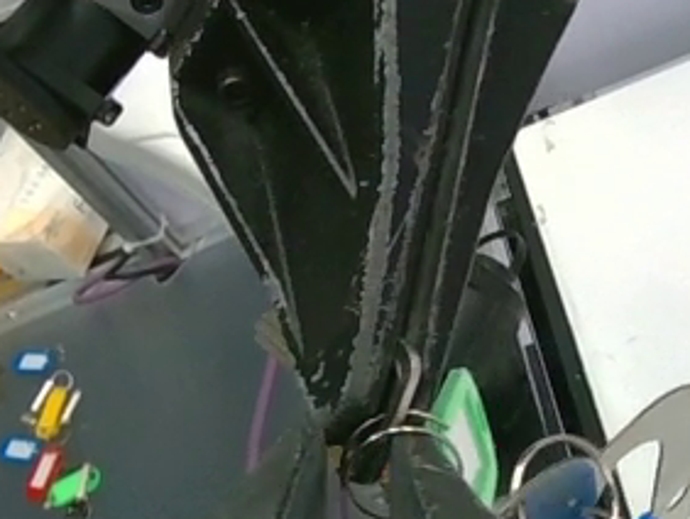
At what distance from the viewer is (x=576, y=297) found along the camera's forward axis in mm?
673

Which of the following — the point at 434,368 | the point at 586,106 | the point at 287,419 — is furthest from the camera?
the point at 586,106

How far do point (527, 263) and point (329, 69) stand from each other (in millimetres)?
560

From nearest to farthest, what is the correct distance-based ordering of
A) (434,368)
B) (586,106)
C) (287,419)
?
(434,368) < (287,419) < (586,106)

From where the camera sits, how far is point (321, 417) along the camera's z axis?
14.4 centimetres

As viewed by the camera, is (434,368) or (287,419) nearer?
(434,368)

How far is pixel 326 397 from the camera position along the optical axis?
145mm

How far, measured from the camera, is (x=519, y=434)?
2.033 feet

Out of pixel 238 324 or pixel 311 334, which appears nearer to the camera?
pixel 311 334

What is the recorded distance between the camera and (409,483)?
4.56 inches

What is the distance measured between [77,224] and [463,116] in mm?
798

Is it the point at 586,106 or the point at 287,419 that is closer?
the point at 287,419

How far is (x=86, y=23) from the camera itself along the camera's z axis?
1.529 ft

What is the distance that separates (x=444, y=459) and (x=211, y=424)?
63.6 centimetres

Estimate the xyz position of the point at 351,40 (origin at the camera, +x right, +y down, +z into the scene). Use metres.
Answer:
(0.001, -0.037, 0.165)

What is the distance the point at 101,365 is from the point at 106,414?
52 mm

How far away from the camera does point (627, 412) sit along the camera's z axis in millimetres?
607

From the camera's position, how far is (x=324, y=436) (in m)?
0.14

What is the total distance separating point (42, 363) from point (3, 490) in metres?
0.12

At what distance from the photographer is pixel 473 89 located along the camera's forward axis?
149mm

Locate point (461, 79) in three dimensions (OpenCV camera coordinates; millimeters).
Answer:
(18, -27, 149)

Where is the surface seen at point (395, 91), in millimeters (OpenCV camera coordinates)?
(7, -24, 143)

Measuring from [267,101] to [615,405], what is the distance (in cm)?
48.9
